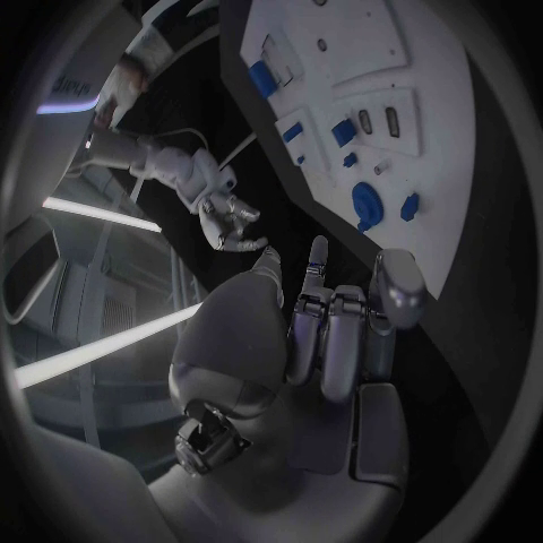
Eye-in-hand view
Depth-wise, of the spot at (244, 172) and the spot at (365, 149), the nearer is the spot at (365, 149).
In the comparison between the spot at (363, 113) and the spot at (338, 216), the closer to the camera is the spot at (363, 113).
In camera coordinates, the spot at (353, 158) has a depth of 187mm.
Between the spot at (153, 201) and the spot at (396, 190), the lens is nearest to the spot at (396, 190).
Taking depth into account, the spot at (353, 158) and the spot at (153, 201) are 1335mm apart.
